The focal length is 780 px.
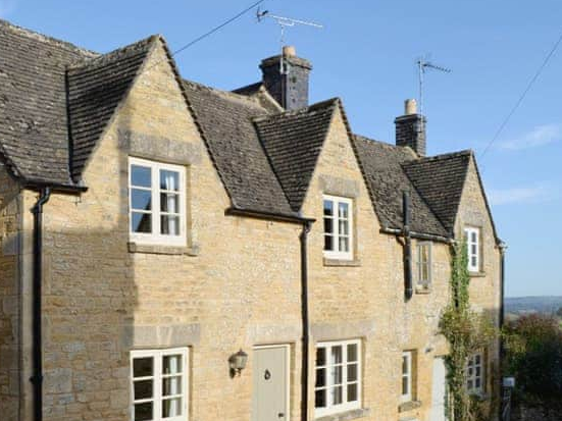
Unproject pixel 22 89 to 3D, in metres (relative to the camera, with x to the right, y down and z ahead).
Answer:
(-4.34, -2.05, 13.03)

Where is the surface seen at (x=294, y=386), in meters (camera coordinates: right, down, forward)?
(0.27, 3.54, 15.66)

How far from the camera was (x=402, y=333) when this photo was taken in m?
19.4

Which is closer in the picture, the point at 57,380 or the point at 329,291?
the point at 57,380

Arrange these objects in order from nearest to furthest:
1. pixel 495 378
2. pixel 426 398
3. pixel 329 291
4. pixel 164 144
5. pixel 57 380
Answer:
1. pixel 57 380
2. pixel 164 144
3. pixel 329 291
4. pixel 426 398
5. pixel 495 378

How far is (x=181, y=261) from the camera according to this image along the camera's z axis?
1337 centimetres

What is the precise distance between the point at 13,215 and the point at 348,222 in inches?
338

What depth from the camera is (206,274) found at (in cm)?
1385

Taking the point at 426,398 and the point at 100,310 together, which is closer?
the point at 100,310

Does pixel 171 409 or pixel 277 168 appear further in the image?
pixel 277 168

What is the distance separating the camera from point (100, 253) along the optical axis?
12.0 meters

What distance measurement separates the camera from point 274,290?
50.4ft

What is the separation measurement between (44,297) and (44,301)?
0.06 metres

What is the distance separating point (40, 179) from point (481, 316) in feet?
51.7

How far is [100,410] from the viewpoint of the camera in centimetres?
1177

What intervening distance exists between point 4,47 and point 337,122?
24.8 feet

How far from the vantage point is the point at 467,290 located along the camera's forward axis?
73.8ft

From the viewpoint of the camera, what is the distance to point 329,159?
1738cm

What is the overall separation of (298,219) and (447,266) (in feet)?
24.5

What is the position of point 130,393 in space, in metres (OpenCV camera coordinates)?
(-2.39, 2.91, 12.24)

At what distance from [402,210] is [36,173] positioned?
38.4 feet

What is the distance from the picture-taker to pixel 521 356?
89.3ft

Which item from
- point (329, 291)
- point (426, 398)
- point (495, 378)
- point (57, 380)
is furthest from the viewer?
point (495, 378)
